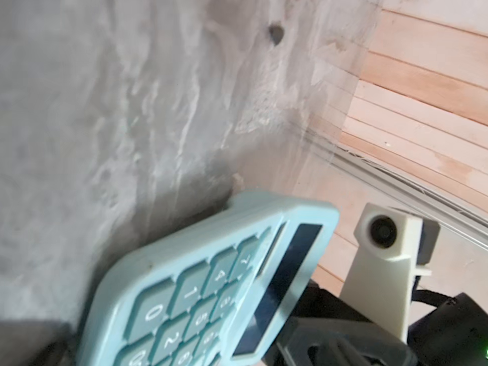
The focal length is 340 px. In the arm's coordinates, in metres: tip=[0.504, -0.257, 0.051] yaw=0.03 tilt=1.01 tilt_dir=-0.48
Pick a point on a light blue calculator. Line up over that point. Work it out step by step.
Light blue calculator: at (192, 305)
Spot straight below the gripper: (164, 325)
Error right in the picture ≈ 0.011 m
Error up in the picture ≈ -0.006 m, after correcting for the viewing angle (in raw pixels, the point is above the landing spot)
Picture right, in the arm's axes = (cos(yaw), sin(yaw)) = (cos(0.03), sin(0.03)) = (1.000, 0.030)
Picture up, in the arm's axes = (-sin(yaw), cos(yaw)) = (-0.030, 1.000)
Move = error right × picture right + error up × picture up = 0.011 × (1.000, 0.030) + (-0.006) × (-0.030, 1.000) = (0.011, -0.006) m
New position = tip + move = (0.504, -0.257) + (0.011, -0.006) = (0.515, -0.263) m
Distance to move = √(0.011² + (-0.006)²) = 0.013 m
Lined up to begin with (within 0.02 m)? 0.013 < 0.02, so yes
